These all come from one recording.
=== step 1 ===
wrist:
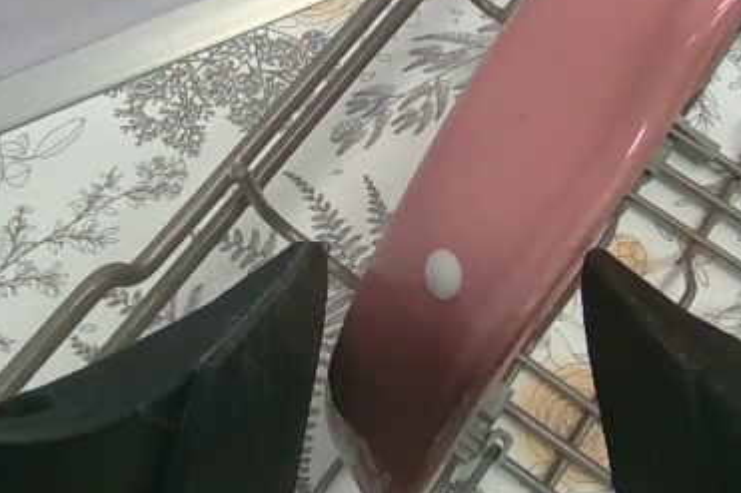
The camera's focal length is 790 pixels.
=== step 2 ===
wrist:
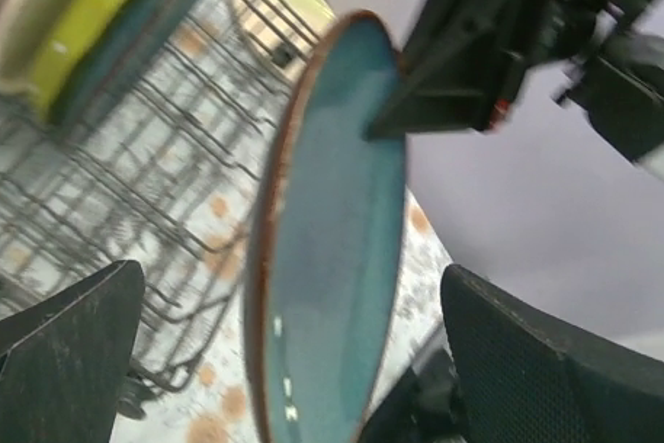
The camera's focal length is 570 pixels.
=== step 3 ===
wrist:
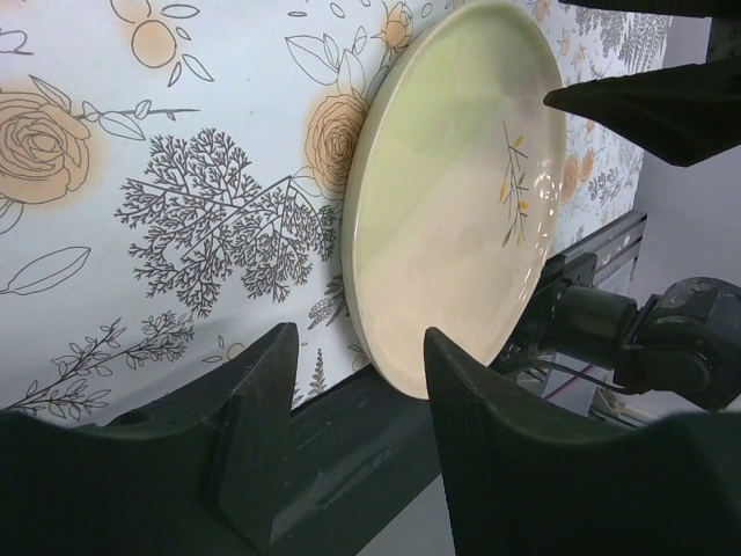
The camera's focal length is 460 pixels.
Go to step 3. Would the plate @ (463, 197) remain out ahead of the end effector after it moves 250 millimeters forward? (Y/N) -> N
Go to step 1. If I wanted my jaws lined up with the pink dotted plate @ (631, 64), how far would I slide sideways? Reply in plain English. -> Roughly 22 millimeters right.
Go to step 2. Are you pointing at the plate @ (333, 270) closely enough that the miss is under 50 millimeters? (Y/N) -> N
